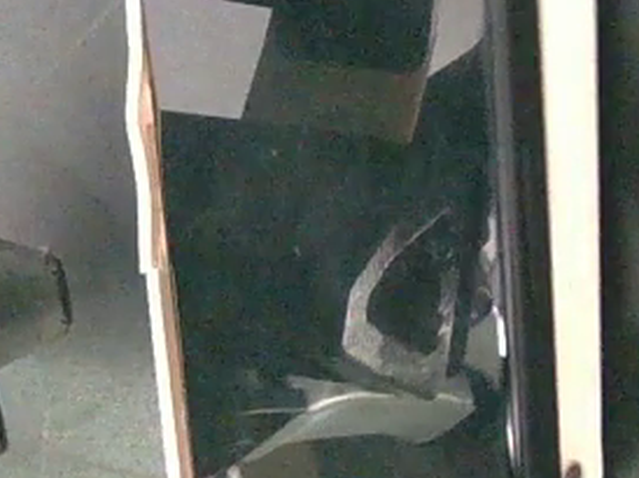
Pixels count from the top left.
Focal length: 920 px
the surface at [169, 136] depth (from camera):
5.6 inches
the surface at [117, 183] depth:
6.9 inches
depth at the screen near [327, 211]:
4.7 inches
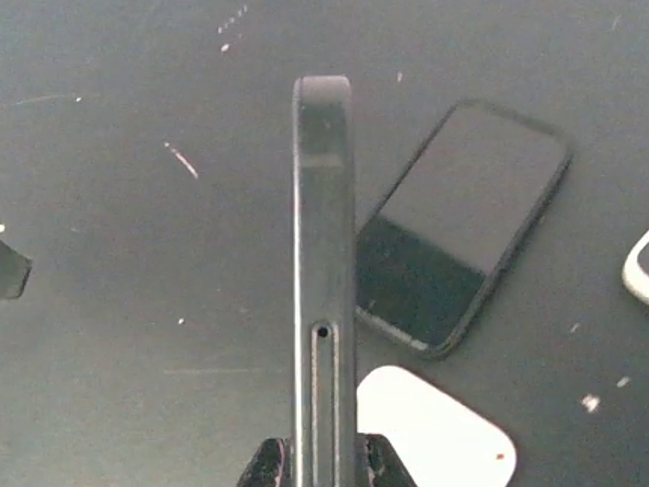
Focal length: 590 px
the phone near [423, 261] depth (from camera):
12.0 inches
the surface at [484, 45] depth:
15.3 inches
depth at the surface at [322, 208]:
3.2 inches
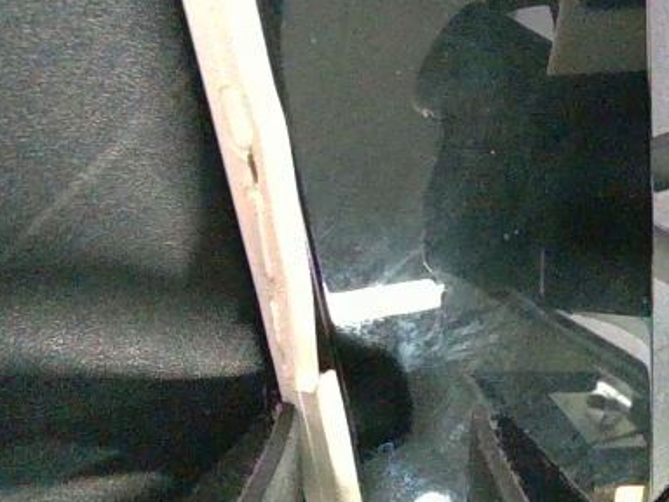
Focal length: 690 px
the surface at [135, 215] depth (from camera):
3.0 inches
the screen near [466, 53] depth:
3.5 inches
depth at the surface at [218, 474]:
2.9 inches
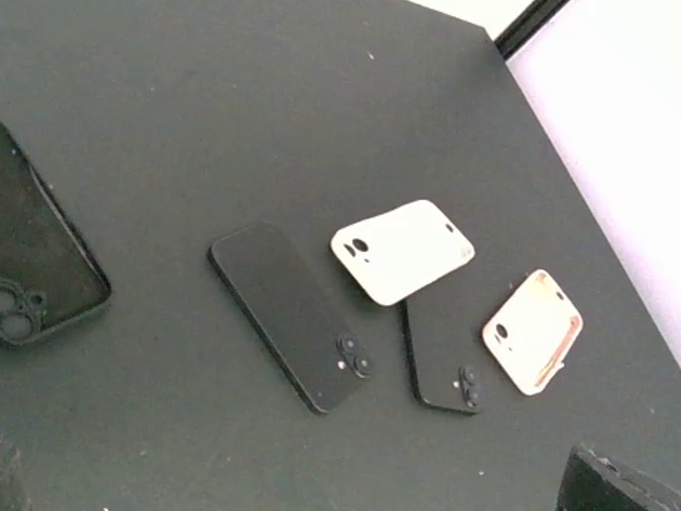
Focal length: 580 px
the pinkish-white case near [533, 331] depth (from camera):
23.0 inches
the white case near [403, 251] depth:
20.7 inches
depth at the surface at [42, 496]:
10.8 inches
